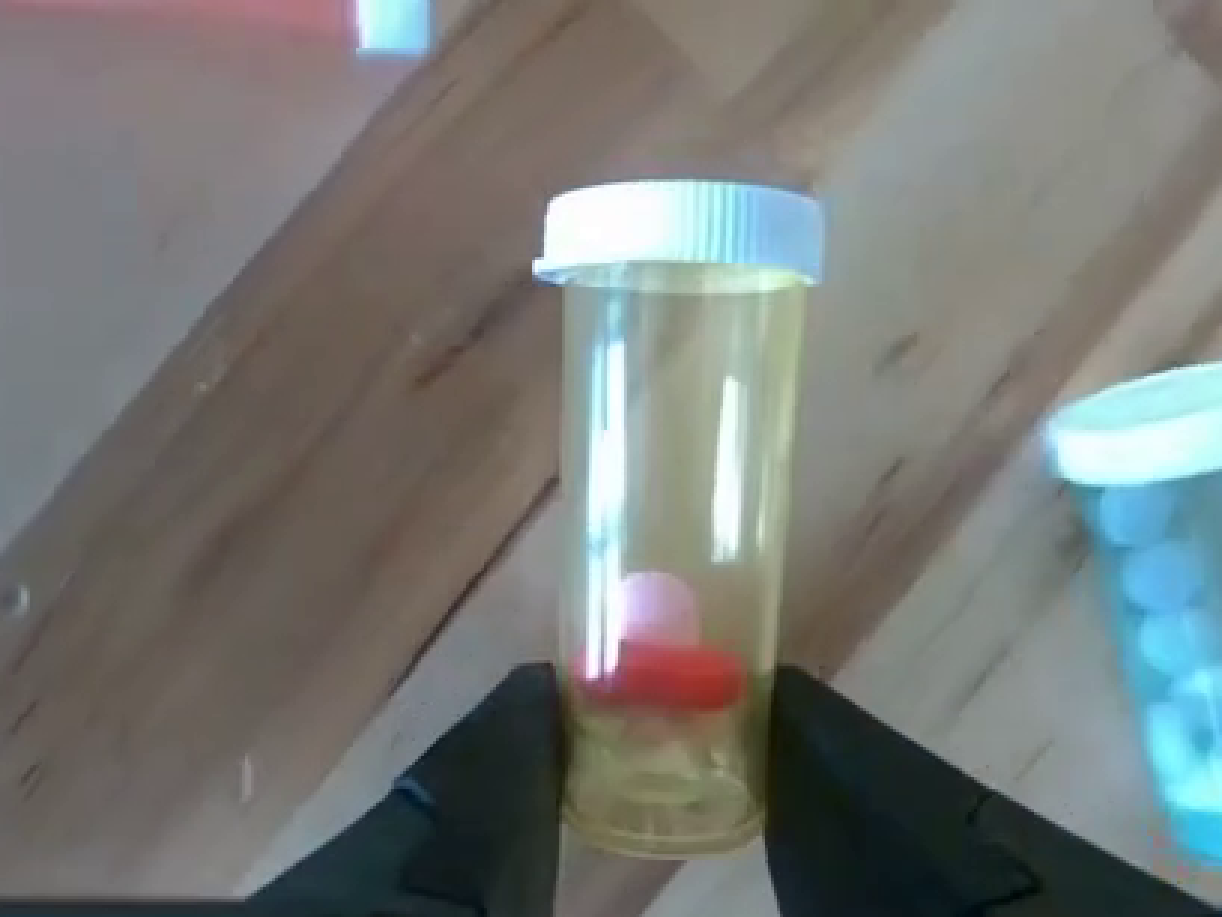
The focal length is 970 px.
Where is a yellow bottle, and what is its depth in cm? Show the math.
Position in the image: (682, 258)
Edge pixels: (618, 849), (686, 181)
Size in pixels = √((686 − 618)² + (849 − 181)²) = 671 px
Real size ≈ 6.5 cm
Distance from the camera = focal length × real size ÷ size in pixels = 970 × 6.5 ÷ 671 = 9.4 cm
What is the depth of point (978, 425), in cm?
12.6
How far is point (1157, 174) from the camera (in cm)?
12.7
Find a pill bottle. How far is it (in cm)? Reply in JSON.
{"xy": [1172, 449], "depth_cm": 11.3}
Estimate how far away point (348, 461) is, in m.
0.112
